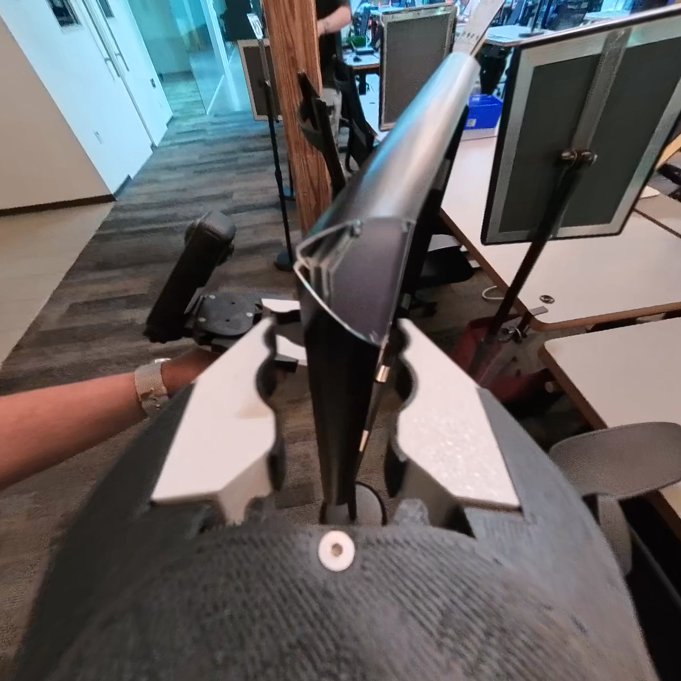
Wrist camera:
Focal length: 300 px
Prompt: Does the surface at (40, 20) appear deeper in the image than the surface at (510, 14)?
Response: no

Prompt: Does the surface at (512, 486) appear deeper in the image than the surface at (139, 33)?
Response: no

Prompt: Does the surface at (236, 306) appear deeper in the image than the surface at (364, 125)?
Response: no

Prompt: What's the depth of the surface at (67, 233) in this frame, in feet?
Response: roughly 8.7 ft

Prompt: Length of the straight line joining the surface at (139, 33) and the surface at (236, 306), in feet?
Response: roughly 21.2 ft

